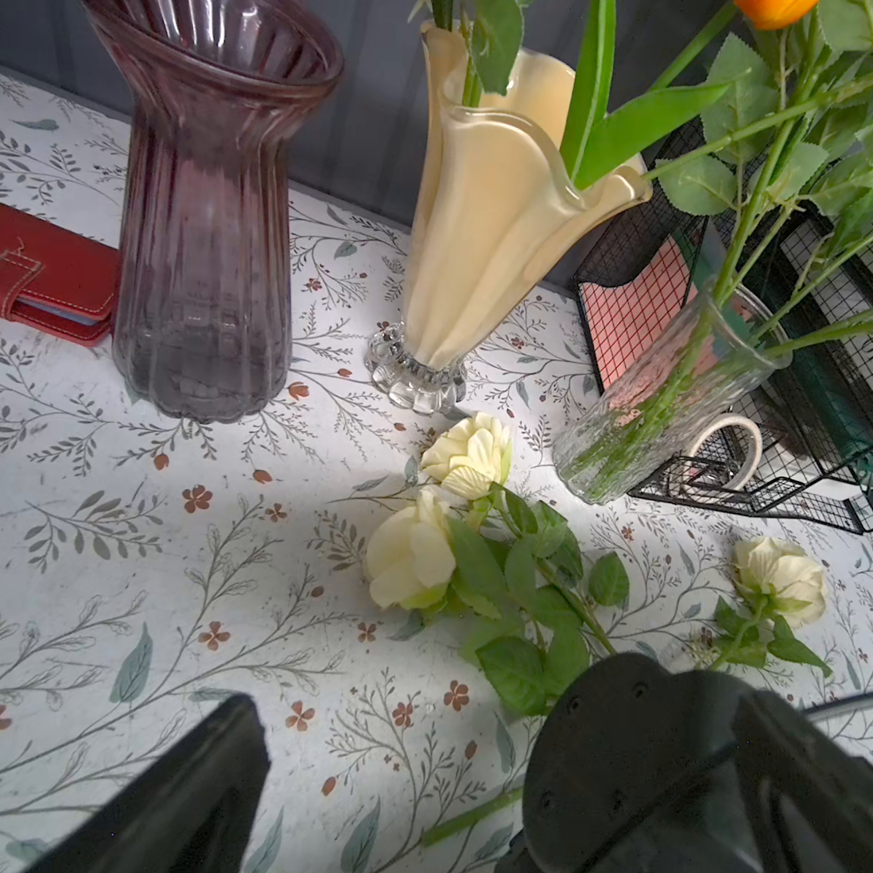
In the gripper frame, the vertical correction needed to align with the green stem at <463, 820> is 212 mm down.
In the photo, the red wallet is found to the left of the gripper.
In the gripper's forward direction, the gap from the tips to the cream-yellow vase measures 233 mm.
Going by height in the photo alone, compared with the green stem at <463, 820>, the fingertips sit higher.
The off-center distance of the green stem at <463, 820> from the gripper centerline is 17 mm to the left.
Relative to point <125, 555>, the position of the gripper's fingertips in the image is lower.
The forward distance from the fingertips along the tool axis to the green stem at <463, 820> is 91 mm.
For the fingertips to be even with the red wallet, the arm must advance 247 mm.
